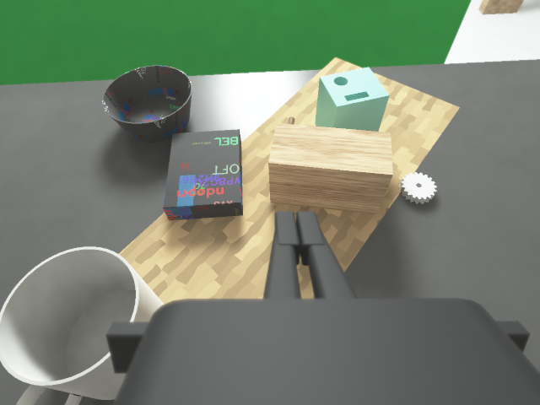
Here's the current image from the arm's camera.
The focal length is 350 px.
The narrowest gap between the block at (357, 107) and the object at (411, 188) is 2.7 in.
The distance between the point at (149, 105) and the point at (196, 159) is 6.2 in.
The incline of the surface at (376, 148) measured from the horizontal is 0°.
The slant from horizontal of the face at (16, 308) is 90°.
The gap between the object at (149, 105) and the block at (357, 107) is 6.5 in.
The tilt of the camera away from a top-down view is 34°.
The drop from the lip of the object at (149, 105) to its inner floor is 1.7 in.
